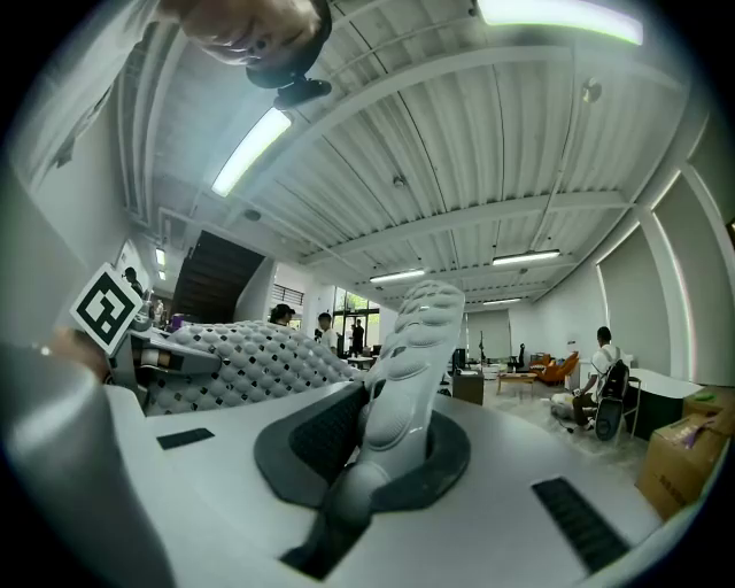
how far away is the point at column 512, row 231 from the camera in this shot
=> 2.19m.
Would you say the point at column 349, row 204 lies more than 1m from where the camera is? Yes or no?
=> yes
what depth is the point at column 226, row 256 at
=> Depth: 2.61m.
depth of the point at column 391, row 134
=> Close to 1.17m.
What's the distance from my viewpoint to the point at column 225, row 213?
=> It's 1.98m away.
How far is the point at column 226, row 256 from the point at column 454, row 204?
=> Roughly 3.75m in a straight line.
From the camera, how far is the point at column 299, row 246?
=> Somewhere near 3.03m.
